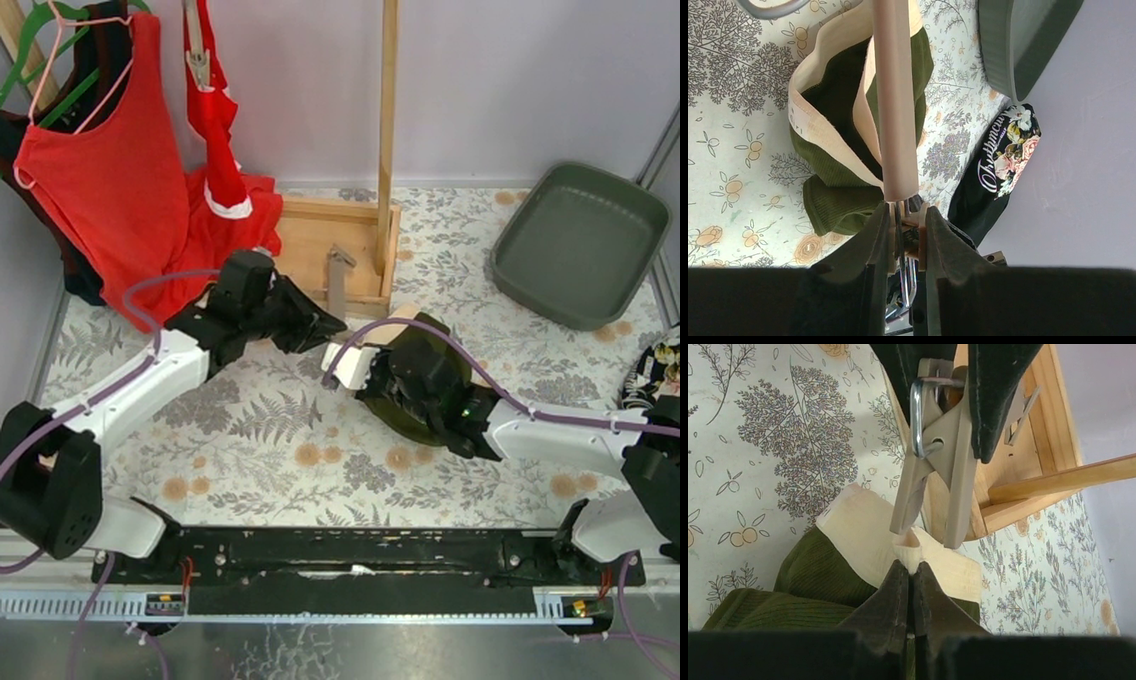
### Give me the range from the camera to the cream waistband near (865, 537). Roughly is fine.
roughly 19 centimetres

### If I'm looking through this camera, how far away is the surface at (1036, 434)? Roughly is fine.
roughly 47 centimetres

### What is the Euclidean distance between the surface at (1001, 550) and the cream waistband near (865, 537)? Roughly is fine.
roughly 24 centimetres

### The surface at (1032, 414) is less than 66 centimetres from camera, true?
yes

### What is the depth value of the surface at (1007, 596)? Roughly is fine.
roughly 40 centimetres

